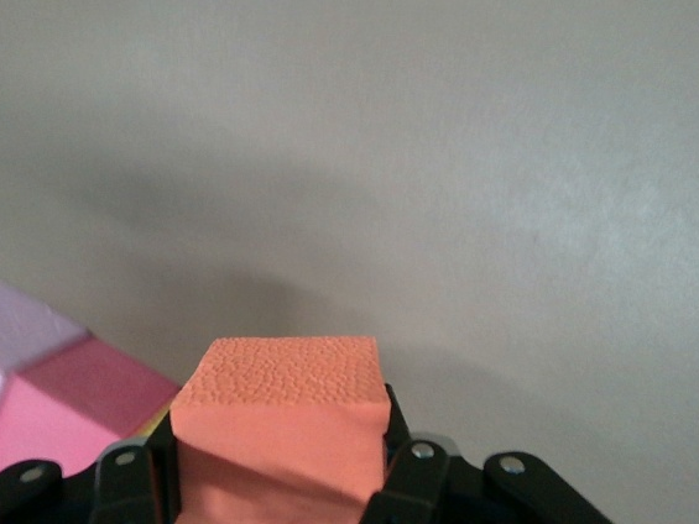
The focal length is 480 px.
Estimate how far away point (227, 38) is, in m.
0.244
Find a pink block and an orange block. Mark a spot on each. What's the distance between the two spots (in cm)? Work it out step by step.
Pink block: at (78, 401), depth ~ 22.5 cm
Orange block: at (280, 419), depth ~ 12.3 cm
Offset in the image plane ~ 10.9 cm
Depth offset = 22.5 - 12.3 = 10.2 cm
Straight-line distance = sqrt(offset in the image plane**2 + depth offset**2) = sqrt(10.9**2 + 10.2**2) = 14.9 cm
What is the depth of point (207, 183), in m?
0.247
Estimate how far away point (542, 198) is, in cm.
23.1
